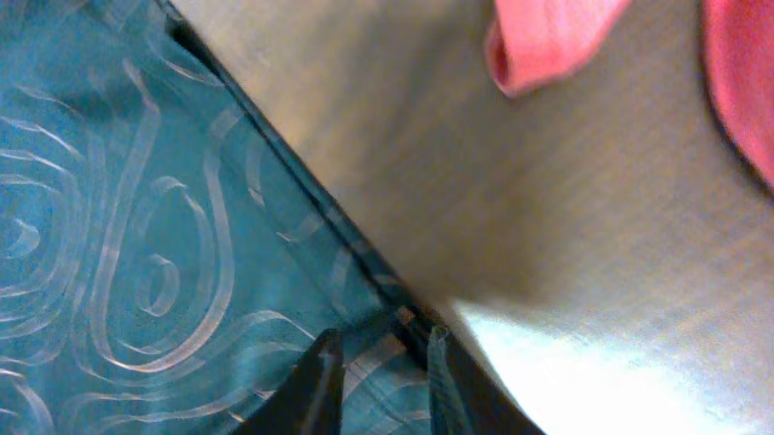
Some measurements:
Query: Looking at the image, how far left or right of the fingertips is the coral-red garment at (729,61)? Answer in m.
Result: 0.088 metres to the right
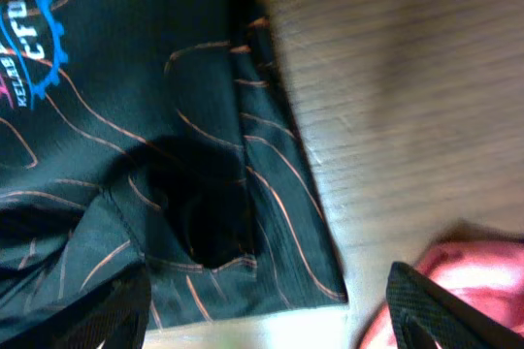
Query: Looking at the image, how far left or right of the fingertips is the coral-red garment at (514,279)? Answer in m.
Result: 0.112 metres to the right
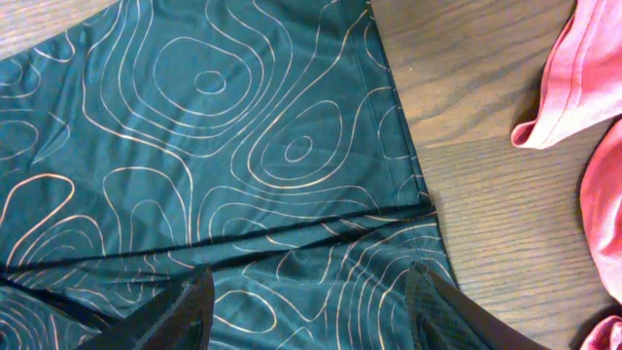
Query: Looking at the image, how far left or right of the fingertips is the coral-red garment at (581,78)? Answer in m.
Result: 0.177 metres to the right
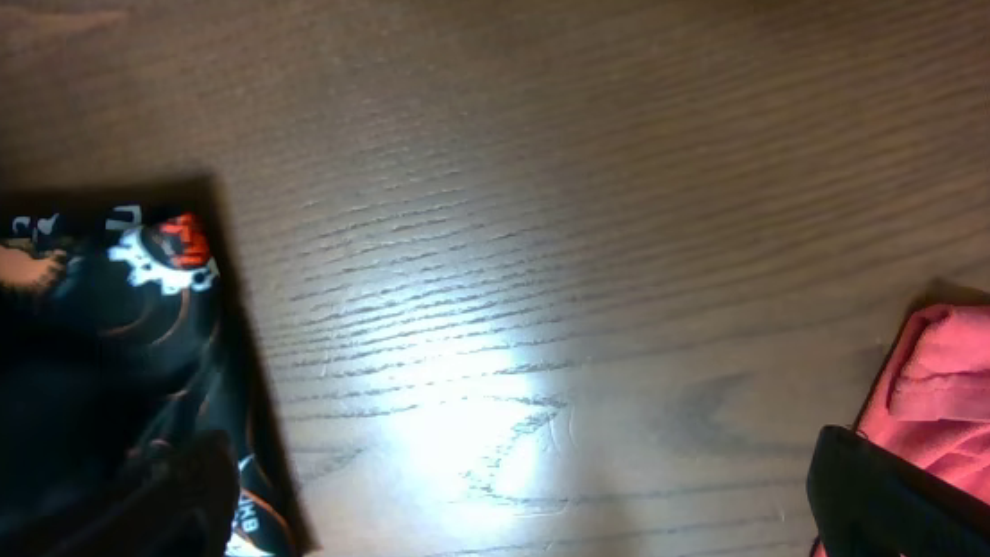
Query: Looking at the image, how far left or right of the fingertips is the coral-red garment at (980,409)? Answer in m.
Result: 0.177 metres to the right
